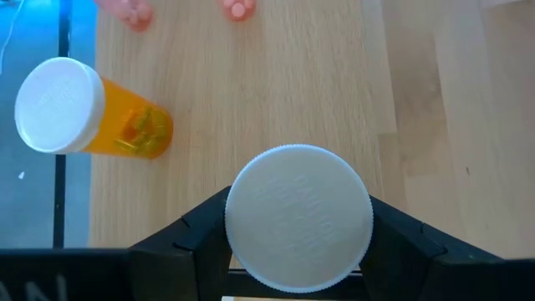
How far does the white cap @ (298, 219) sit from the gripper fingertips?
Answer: Approx. 25 millimetres.
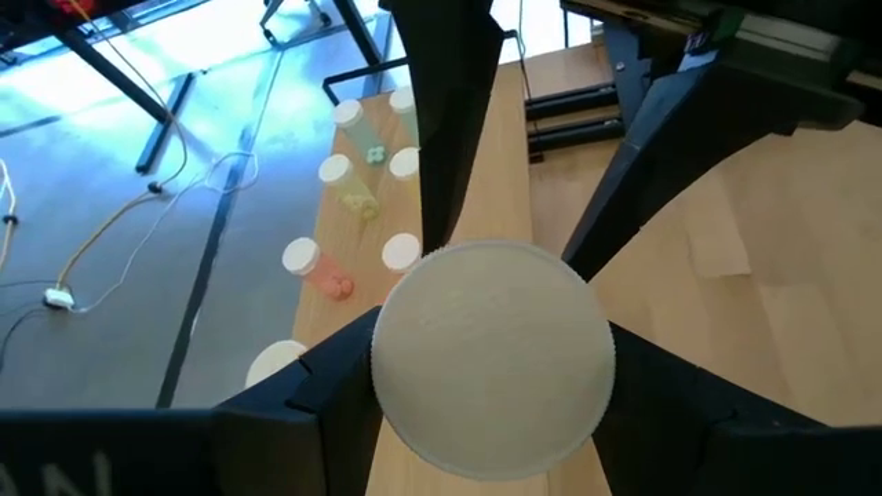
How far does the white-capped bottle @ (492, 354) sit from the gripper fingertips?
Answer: Approx. 16 millimetres.
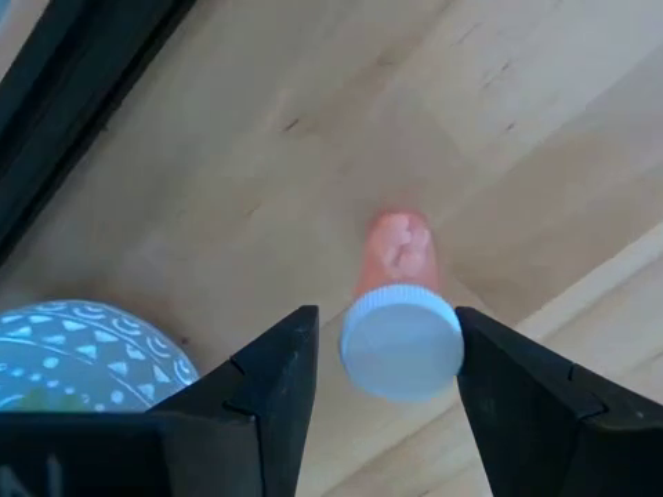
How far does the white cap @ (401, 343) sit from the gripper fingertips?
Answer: Approx. 18 millimetres.
